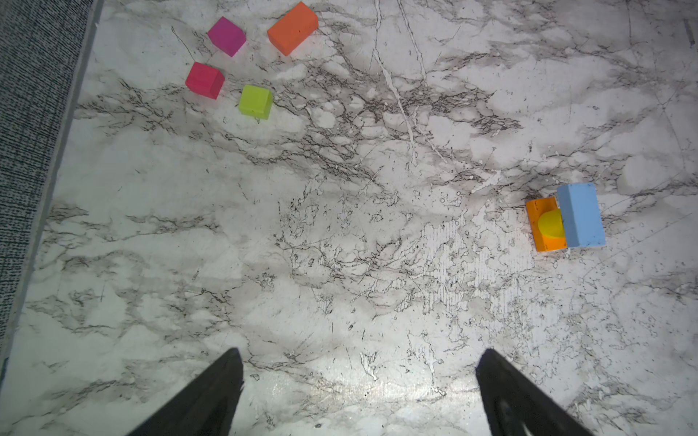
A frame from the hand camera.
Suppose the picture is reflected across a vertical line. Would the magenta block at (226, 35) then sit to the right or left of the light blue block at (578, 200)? right
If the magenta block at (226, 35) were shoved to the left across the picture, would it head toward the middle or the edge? the edge
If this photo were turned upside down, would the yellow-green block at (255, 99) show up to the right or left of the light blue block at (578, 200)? right
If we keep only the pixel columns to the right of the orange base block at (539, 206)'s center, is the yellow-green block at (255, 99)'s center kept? no
